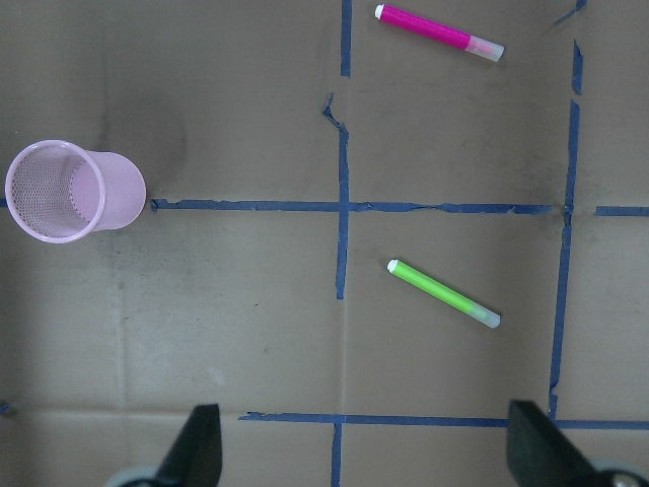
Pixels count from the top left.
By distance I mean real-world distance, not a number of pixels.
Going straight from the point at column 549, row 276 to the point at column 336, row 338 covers 240 mm.
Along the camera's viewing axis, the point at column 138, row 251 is 512 mm out.
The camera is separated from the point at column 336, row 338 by 519 mm.
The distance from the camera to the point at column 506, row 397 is 521 mm.
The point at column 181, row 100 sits 492 mm from the camera.
